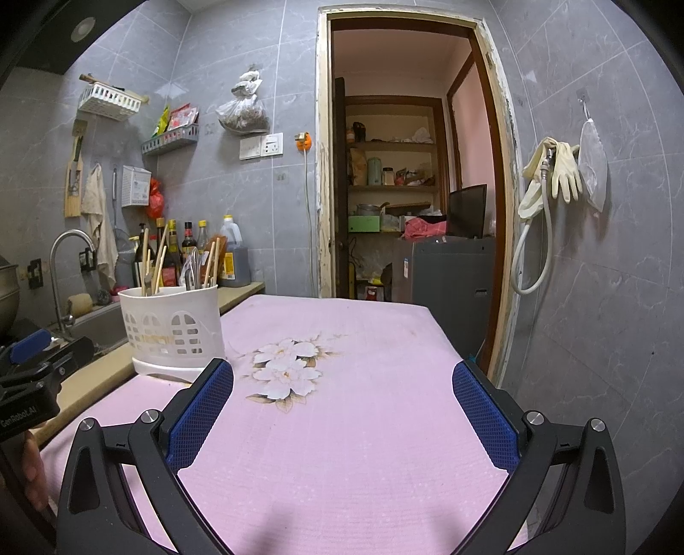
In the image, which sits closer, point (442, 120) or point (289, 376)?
point (289, 376)

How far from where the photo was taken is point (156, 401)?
0.252 meters

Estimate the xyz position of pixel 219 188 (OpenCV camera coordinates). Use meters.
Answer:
(-0.460, -0.371, 0.888)

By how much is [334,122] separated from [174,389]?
3.308 ft

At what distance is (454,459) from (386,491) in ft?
0.232

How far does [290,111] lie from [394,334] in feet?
2.779

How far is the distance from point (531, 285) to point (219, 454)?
3.425 ft

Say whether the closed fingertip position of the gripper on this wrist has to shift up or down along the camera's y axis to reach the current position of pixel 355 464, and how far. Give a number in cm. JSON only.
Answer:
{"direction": "down", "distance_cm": 12.1}

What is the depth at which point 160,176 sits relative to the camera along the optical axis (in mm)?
900

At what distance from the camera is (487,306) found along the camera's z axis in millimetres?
1250

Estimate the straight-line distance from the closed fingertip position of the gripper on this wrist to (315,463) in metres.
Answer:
0.138

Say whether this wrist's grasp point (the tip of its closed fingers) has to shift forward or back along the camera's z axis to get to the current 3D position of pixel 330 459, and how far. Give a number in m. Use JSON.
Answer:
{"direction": "forward", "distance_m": 0.069}

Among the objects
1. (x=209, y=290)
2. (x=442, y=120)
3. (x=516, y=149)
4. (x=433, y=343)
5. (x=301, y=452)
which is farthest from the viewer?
(x=442, y=120)

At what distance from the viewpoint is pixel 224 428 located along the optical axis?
0.226 m

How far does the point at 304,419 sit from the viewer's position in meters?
0.255

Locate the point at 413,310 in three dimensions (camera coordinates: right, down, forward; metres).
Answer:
(0.176, 0.060, 0.606)

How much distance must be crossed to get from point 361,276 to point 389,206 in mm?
629

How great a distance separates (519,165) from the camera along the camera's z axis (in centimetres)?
74.1

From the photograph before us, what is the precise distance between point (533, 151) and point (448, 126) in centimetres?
131.3

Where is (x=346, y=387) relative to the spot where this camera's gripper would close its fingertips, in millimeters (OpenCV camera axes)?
(9, 93, 187)

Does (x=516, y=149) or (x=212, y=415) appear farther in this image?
(x=516, y=149)

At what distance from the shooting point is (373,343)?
440 millimetres

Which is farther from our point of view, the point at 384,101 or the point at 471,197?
the point at 384,101

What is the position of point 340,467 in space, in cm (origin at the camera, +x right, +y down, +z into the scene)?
(0.1, 15.8, 18.8)

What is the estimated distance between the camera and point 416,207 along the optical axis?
2.018 meters

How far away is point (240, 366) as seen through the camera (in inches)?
14.26

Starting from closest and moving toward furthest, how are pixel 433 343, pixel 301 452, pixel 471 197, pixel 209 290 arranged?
pixel 301 452, pixel 209 290, pixel 433 343, pixel 471 197
